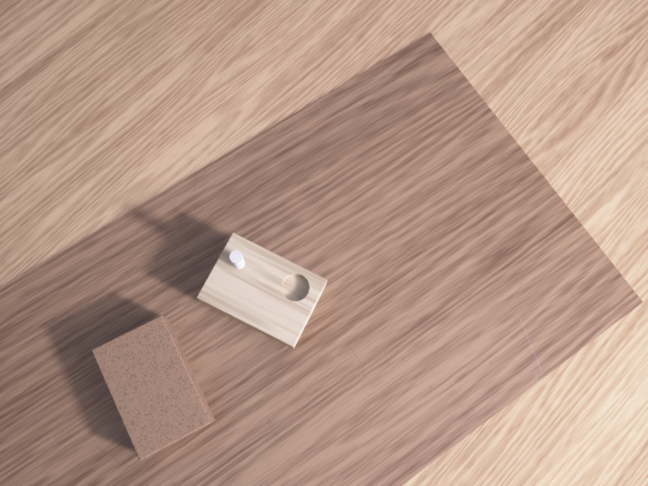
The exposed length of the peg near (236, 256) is 2.6 cm.
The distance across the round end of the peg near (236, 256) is 1.0 cm.
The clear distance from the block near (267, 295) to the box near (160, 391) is 3.1 cm.
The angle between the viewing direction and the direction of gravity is 14°.
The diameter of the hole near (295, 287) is 2.3 cm.
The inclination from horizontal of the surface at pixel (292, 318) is 0°.
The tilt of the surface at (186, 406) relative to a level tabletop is 0°.
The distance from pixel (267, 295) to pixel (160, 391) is 11.2 cm.
